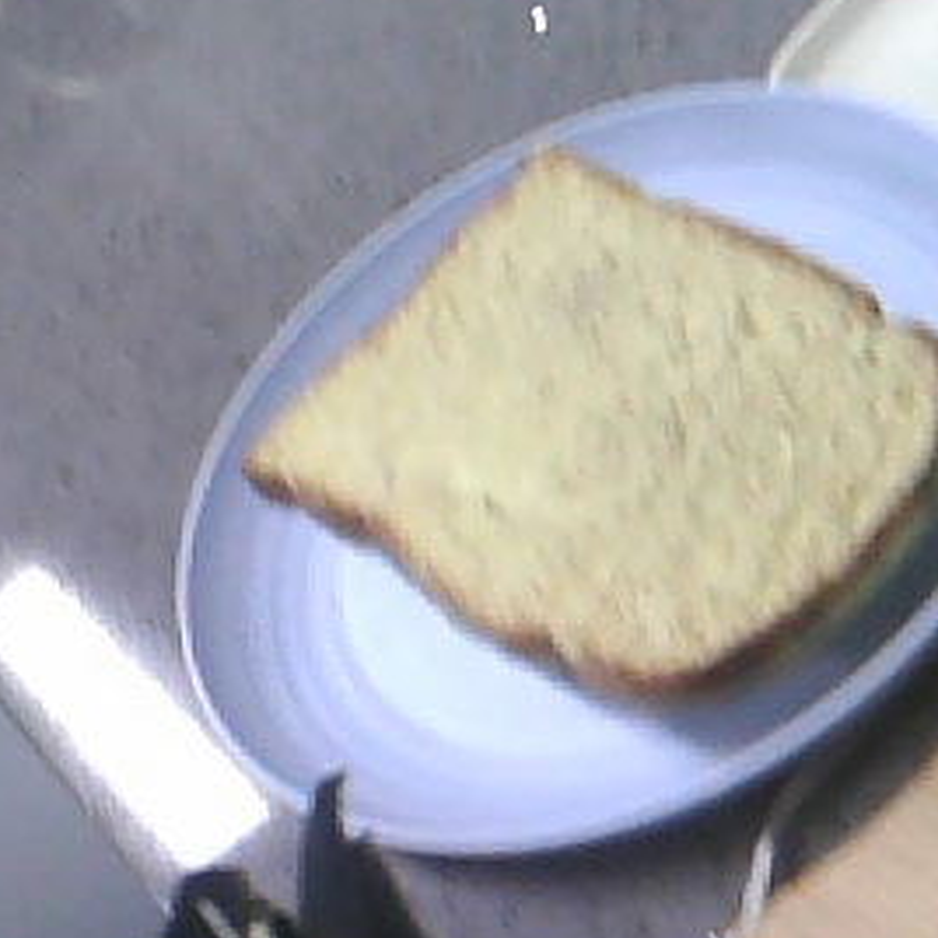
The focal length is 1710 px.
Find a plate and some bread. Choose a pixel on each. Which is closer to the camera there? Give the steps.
Plate: at (327, 666), depth: about 42.6 cm
Bread: at (631, 432), depth: about 36.0 cm
Compare the depths: 36.0 < 42.6
Closer to the camera: bread
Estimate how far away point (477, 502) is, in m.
0.377
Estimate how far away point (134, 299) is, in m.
0.562
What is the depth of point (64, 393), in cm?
55.7
